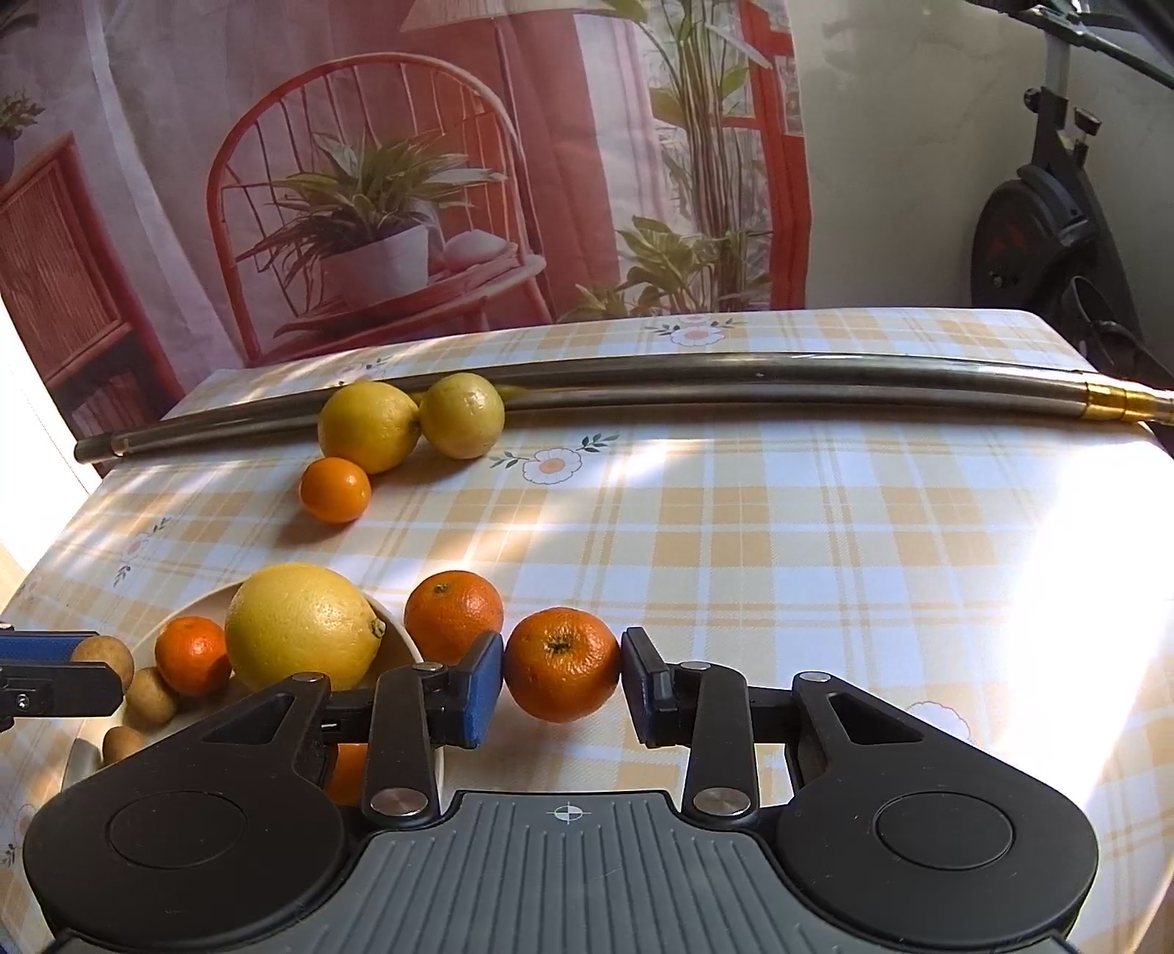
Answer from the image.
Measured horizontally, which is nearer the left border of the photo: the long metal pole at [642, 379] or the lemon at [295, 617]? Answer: the lemon
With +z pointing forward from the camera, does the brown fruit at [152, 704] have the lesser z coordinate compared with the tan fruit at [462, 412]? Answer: yes
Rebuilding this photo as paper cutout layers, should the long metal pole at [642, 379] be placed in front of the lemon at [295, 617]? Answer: no
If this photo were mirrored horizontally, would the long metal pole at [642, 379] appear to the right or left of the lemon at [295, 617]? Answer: left
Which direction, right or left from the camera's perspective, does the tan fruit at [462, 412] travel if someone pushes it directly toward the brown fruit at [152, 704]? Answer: left
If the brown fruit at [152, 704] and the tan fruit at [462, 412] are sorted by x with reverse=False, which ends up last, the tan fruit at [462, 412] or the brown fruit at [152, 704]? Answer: the tan fruit
